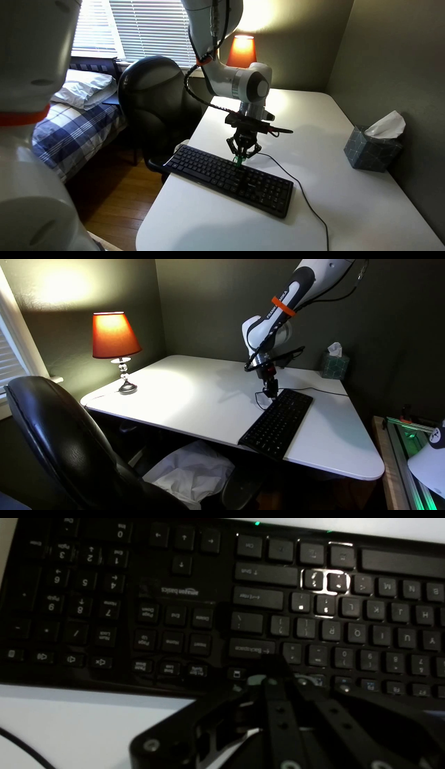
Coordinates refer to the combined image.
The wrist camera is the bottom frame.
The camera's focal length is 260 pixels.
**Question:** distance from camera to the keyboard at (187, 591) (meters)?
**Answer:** 0.183

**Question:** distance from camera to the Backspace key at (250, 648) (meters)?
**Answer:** 0.178

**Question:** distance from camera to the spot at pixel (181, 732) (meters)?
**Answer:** 0.091

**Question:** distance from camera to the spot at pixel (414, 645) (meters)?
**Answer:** 0.186

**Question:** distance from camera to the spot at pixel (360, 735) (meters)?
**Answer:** 0.083

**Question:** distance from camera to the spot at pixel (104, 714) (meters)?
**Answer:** 0.192

